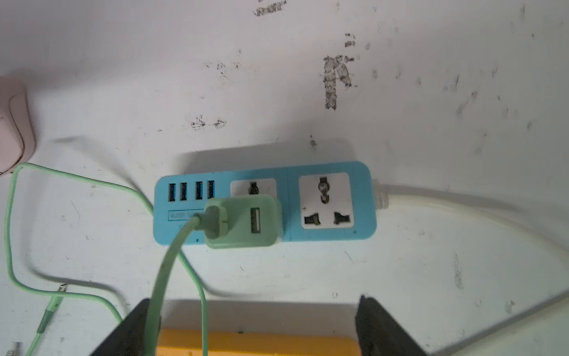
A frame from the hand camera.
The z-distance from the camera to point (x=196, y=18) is 10in.
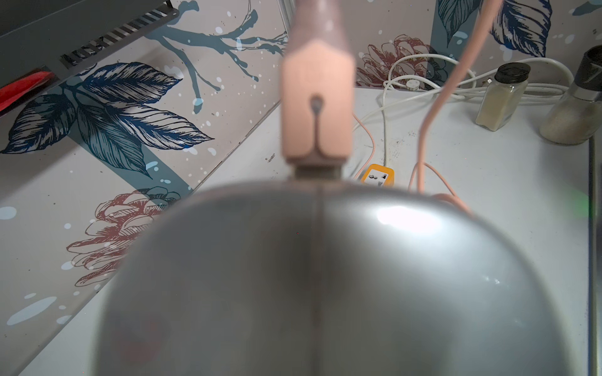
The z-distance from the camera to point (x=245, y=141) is 26in.
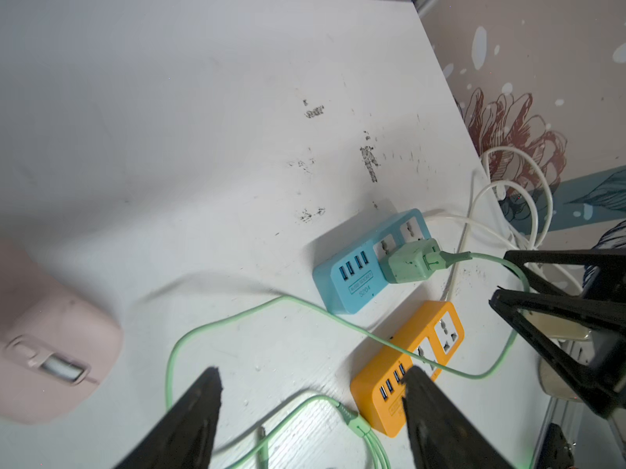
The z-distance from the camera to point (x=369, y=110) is 14in.
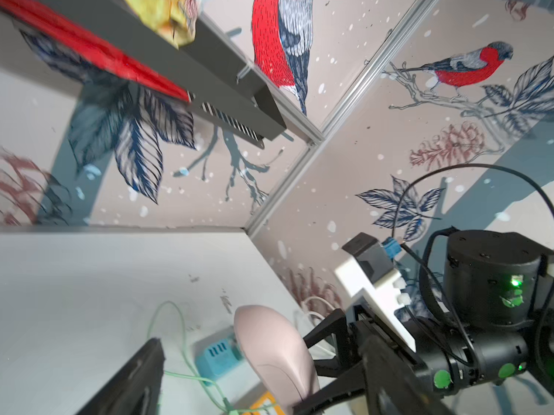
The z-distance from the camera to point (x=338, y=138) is 34in.
